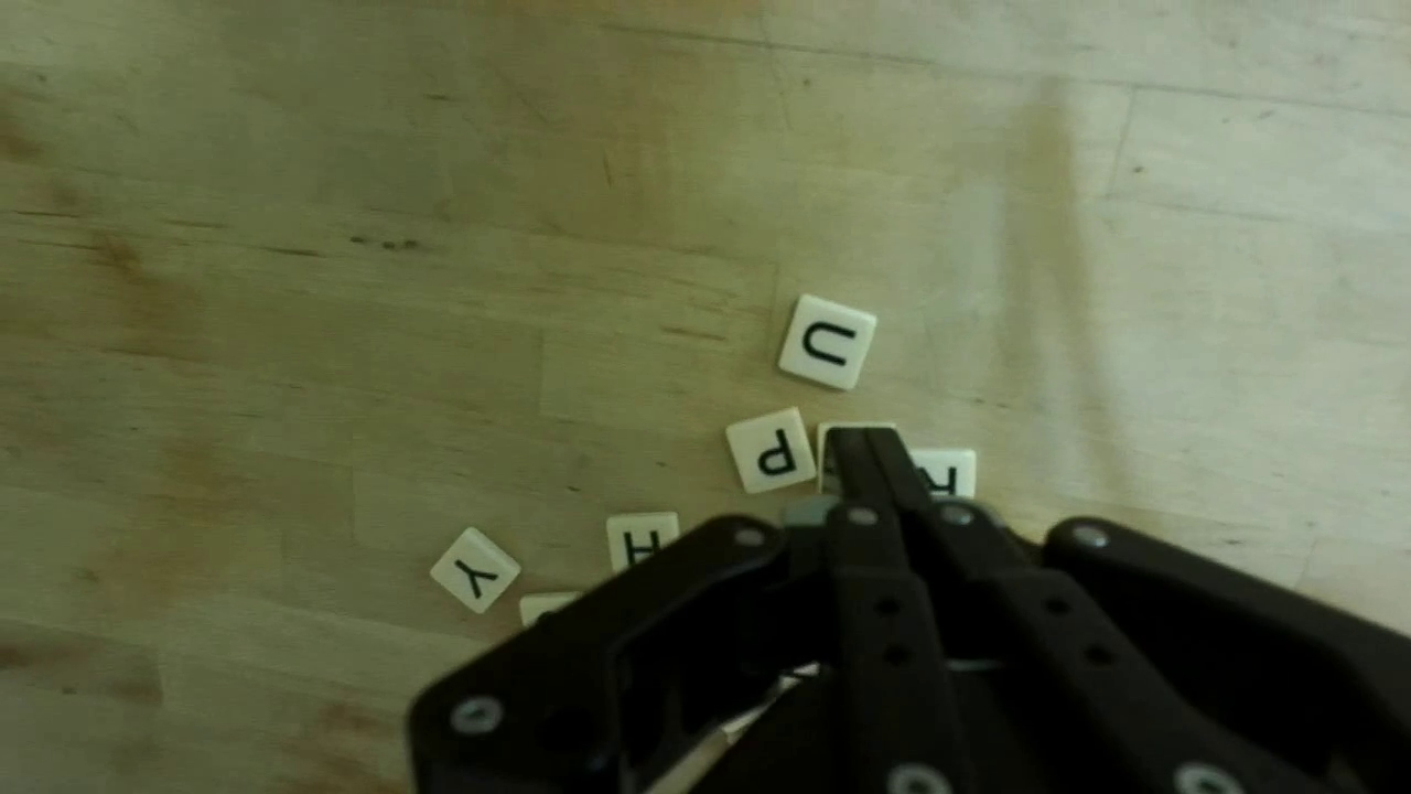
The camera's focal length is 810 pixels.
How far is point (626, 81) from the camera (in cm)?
18.3
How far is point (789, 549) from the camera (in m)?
0.125
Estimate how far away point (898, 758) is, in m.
0.071
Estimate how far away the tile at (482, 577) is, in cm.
21.8
